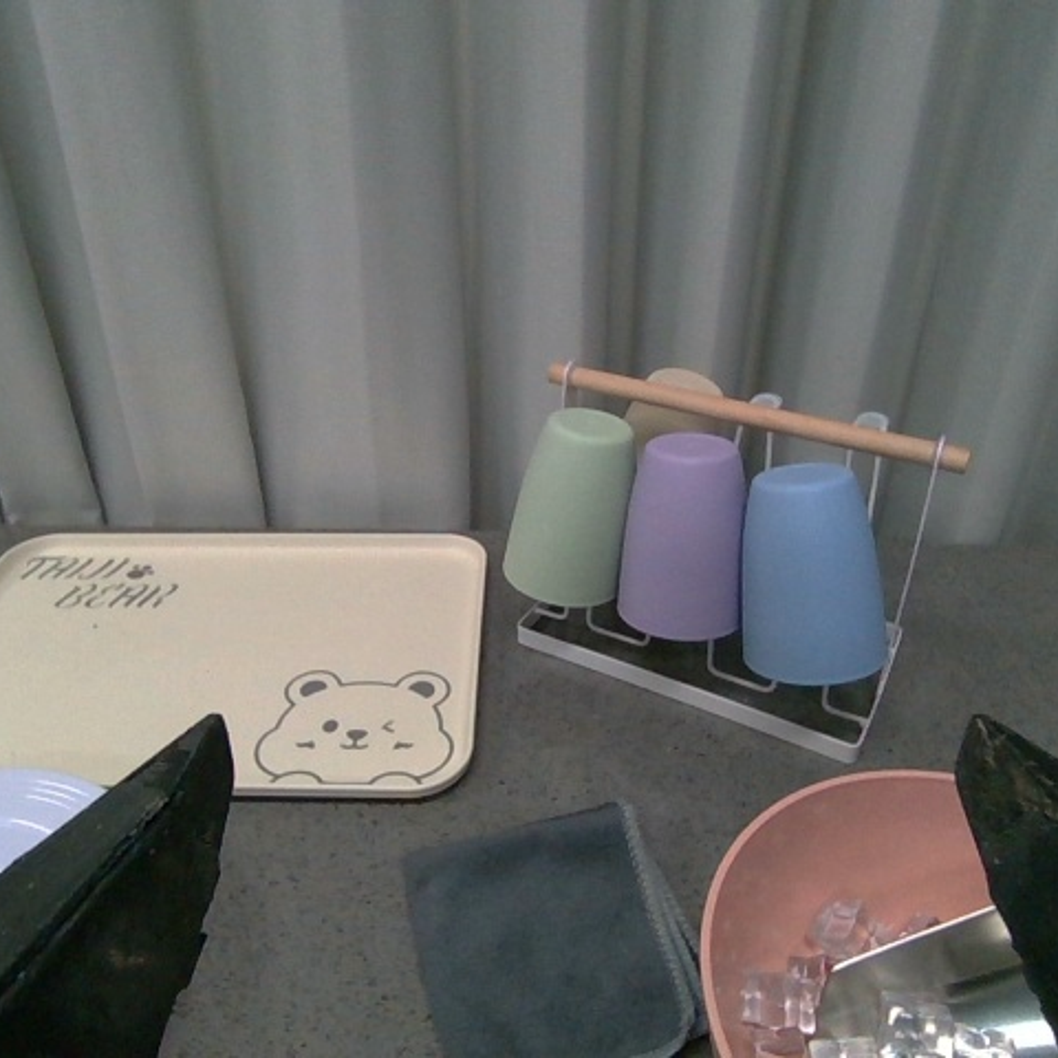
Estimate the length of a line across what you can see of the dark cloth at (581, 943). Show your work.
Physical size ≈ 12.3 cm
Endpoints: (422, 982), (684, 919)
Size in the image = √((684 − 422)² + (982 − 919)²) = 269 px
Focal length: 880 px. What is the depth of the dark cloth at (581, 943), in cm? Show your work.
Depth = focal length × physical size / size in the image = 880 × 12.3 / 269 = 40.2 cm
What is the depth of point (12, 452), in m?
0.72
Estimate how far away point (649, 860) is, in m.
0.43
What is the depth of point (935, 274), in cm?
65.9
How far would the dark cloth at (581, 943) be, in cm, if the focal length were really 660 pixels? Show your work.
Depth = focal length × physical size / size in the image = 660 × 12.3 / 269 = 30.2 cm
